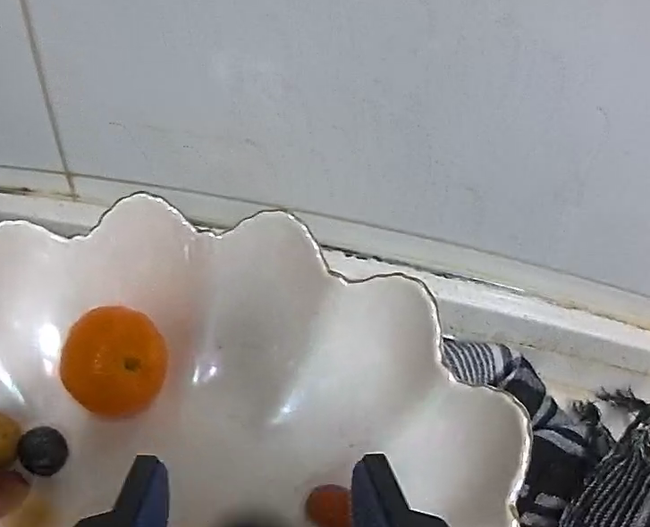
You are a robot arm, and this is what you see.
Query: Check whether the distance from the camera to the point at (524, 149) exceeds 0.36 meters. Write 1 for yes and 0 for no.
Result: 0
